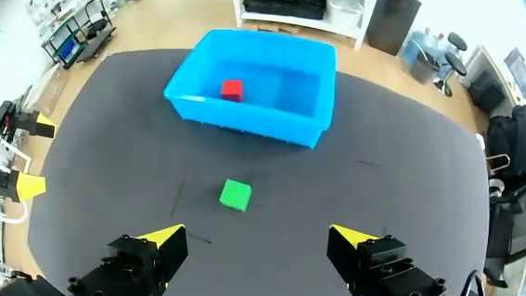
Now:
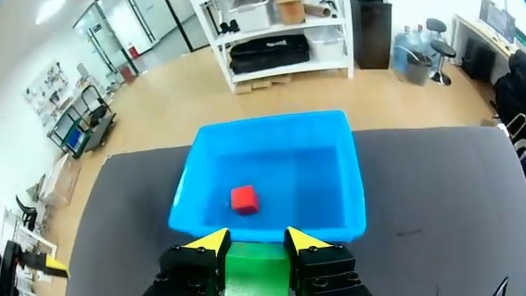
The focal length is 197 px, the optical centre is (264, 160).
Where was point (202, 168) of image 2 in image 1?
[203, 61]
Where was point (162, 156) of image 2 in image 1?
[164, 55]
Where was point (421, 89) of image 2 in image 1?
[420, 86]
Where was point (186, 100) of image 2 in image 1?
[190, 25]
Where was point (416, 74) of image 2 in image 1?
[421, 72]
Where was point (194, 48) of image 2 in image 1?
out of view
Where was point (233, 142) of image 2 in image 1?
[235, 48]
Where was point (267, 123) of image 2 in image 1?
[269, 38]
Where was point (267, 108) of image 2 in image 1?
hidden
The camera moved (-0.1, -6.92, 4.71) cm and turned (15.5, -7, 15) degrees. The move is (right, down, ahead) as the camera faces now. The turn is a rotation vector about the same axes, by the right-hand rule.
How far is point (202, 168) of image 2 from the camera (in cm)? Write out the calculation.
Match in image 1: (203, 61)
Lens distortion: too large to triangulate
Depth ≈ 29.5 cm
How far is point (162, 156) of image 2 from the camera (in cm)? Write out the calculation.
Match in image 1: (164, 55)
Lens distortion: too large to triangulate
Depth ≈ 41.5 cm
